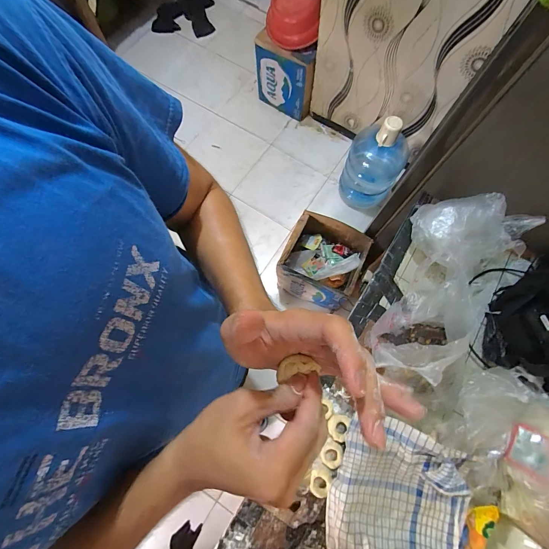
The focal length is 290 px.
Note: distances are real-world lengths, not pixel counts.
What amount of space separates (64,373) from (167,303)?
0.09 metres

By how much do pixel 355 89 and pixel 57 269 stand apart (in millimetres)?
1641

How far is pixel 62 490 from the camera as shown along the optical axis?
0.19 m

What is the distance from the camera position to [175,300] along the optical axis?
0.27 meters

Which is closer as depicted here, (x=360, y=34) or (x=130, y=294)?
(x=130, y=294)

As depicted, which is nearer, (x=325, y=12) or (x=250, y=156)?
(x=325, y=12)

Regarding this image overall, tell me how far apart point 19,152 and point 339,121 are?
1732 millimetres

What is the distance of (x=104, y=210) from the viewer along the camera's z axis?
19.3 cm

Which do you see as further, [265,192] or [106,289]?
[265,192]

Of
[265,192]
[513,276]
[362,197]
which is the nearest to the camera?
[513,276]

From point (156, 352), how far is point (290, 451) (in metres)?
0.14

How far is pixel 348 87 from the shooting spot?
1.44m

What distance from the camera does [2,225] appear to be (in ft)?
0.48

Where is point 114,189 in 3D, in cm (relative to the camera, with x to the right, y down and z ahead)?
(-11.0, -5.9, 20.5)

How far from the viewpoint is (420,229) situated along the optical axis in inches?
26.24

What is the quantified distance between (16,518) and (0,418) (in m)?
0.06

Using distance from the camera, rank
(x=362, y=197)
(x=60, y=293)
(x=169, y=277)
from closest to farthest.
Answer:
(x=60, y=293) → (x=169, y=277) → (x=362, y=197)

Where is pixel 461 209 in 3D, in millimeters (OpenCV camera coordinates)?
(405, -142, 616)

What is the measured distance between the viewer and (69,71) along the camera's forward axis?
0.19 metres

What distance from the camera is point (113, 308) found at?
0.20 meters

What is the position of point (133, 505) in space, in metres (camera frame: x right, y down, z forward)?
(-0.115, 0.190, 0.248)

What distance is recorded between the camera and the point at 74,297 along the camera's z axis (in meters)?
0.17

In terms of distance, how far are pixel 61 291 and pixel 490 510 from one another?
79.4 centimetres
